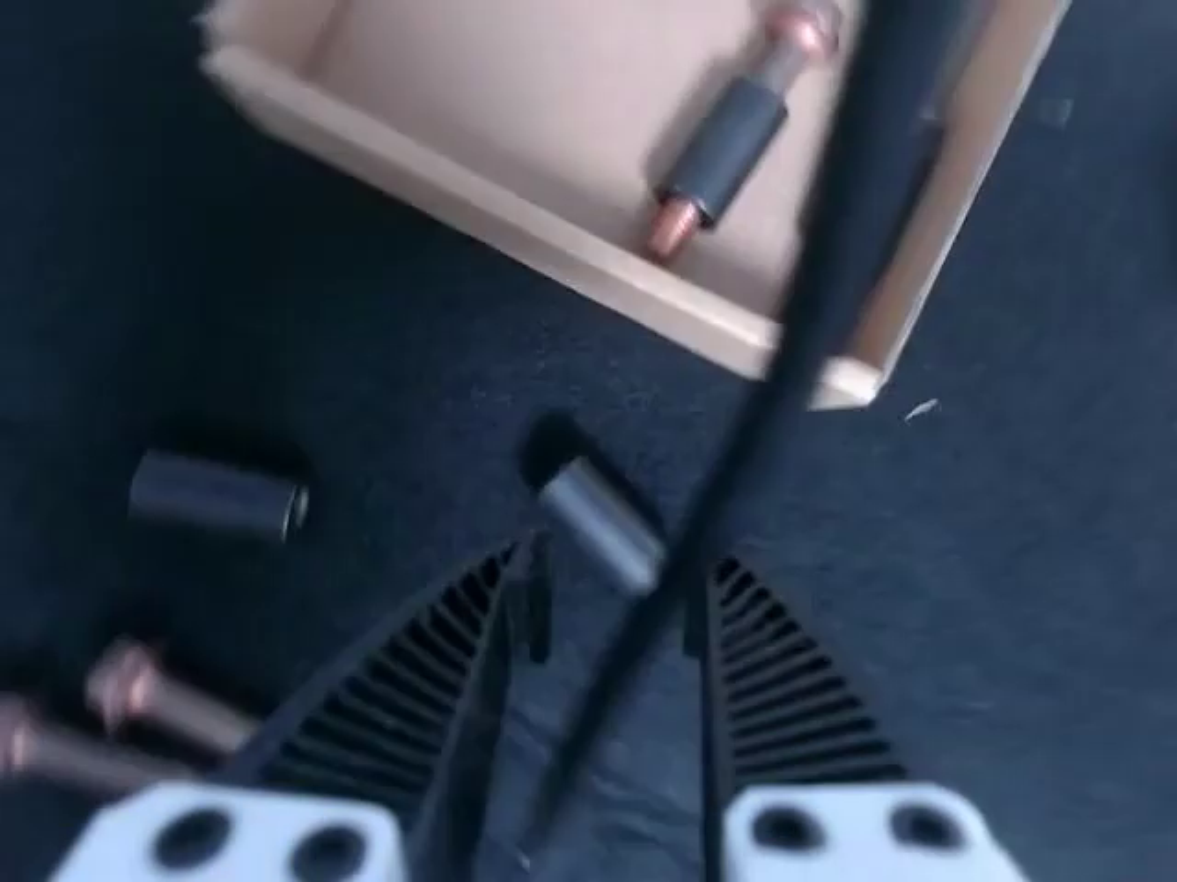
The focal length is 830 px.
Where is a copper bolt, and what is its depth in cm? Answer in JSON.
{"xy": [129, 684], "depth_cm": 20.9}
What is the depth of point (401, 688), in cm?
9.4
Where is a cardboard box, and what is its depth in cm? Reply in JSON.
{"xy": [525, 120], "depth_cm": 23.1}
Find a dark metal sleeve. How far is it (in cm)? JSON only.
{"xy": [725, 147], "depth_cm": 21.4}
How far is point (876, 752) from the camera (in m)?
0.088
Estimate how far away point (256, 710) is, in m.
0.218
